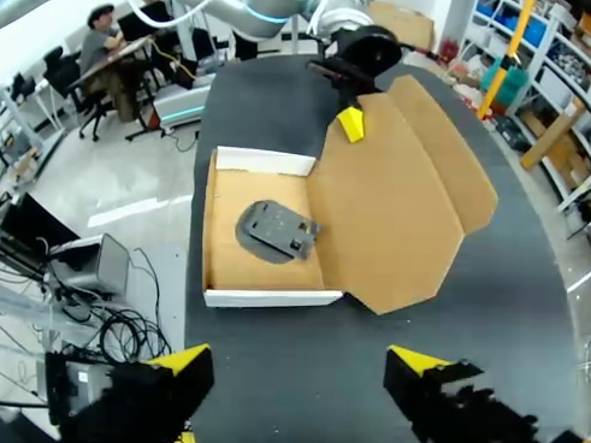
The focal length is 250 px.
what is distance of point <290, 350> to the camera
Answer in inches. Leave out the unit. -> 10.3
Compute the depth of point <476, 179> in camera coordinates. Answer in inches. Leave out the unit. -> 6.3
nearer the camera? point <309, 329> or point <450, 96> -> point <309, 329>
Could you work out the distance between point <476, 179> and point <290, 350>? Answer in inches. Leave out the unit. -> 10.1
Does the camera see point <101, 289> from a shorter distance than point <253, 111>? True or false? -> false
Could you check if point <306, 295> is closer to the camera than 7 inches? True or false? -> false
Distance between point <309, 329> and point <101, 289> please
Answer in inches. Leave out the unit. -> 40.3
